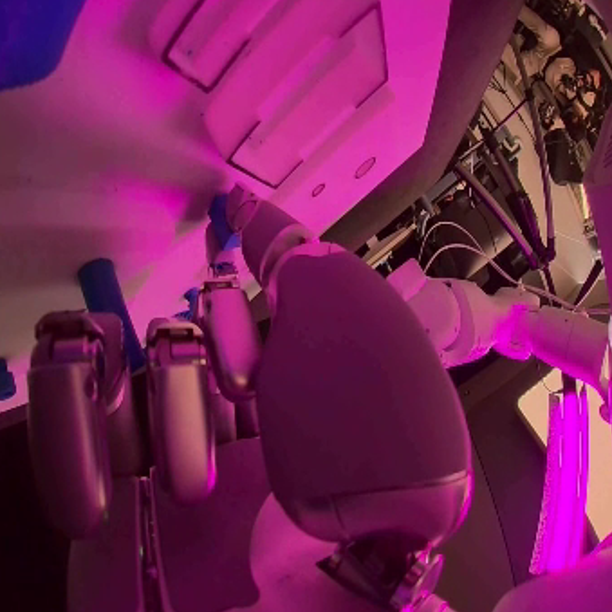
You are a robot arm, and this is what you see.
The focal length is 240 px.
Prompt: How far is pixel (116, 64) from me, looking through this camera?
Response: 4.0 cm

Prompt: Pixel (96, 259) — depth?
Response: 7.4 cm

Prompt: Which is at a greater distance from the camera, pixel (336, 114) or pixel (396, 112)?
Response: pixel (396, 112)

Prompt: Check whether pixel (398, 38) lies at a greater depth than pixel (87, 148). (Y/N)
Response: Y

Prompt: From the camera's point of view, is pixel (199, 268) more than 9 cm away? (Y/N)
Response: Y

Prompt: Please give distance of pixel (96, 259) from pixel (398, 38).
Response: 16.7 cm

